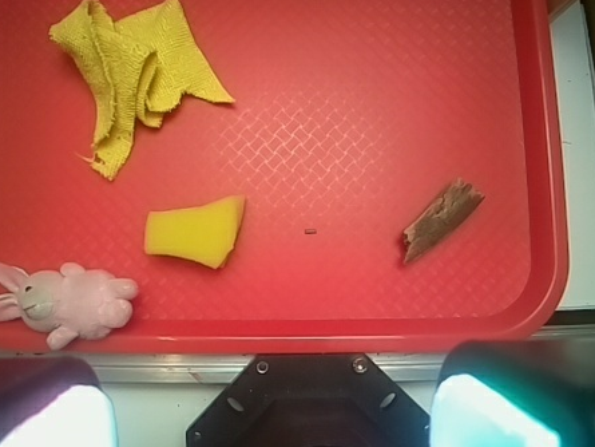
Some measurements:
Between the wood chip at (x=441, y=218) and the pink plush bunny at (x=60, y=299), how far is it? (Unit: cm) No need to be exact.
24 centimetres
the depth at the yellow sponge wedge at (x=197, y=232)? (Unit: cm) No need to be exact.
27 centimetres
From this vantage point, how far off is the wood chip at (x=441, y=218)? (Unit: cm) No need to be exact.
28 centimetres
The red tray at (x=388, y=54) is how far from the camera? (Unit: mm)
297 millimetres
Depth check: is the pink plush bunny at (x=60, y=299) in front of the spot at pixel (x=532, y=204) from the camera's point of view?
Yes
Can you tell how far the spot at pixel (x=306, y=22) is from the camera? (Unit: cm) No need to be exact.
29 centimetres
